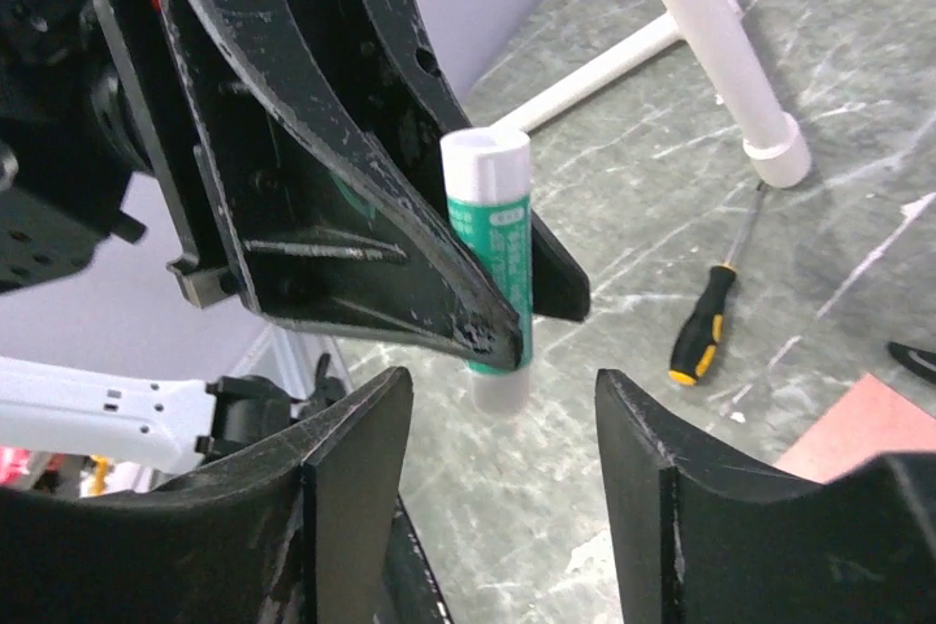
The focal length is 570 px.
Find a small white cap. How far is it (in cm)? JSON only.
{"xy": [482, 152], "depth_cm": 11.9}
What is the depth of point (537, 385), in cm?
45.6
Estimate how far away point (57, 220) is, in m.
0.204
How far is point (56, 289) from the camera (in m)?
0.613
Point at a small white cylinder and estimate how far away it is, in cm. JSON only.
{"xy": [740, 74], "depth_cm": 30.8}
